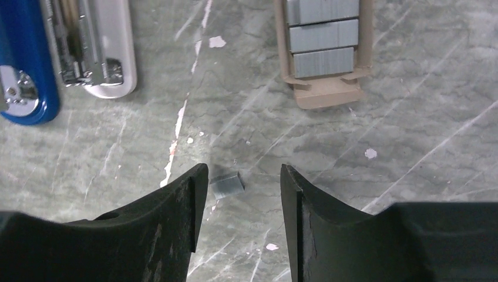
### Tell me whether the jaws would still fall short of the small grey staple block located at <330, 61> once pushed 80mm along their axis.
No

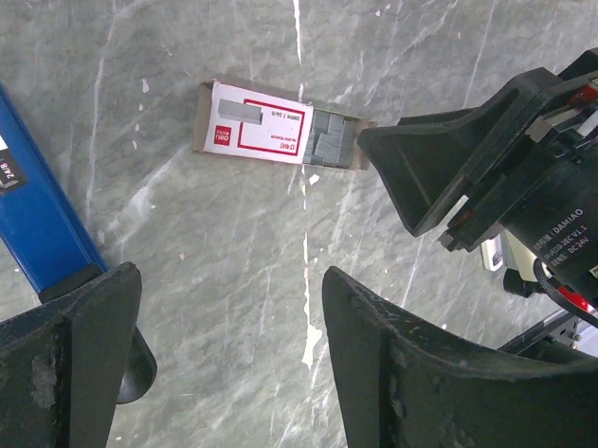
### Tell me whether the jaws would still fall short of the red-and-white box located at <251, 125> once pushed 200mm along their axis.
No

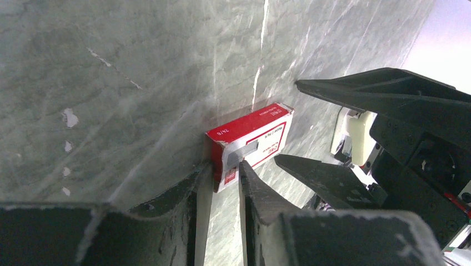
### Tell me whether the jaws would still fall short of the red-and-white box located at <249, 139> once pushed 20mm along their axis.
No

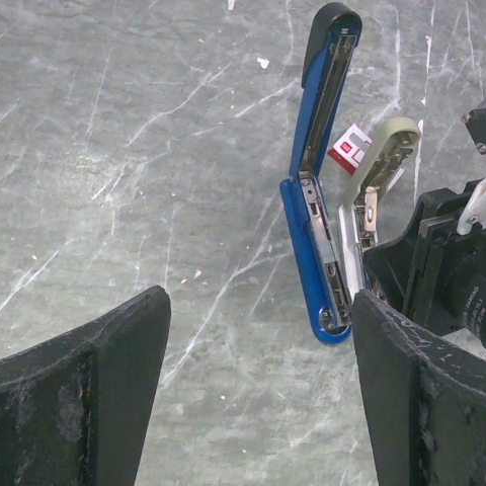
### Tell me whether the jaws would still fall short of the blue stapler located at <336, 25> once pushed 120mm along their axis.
Yes

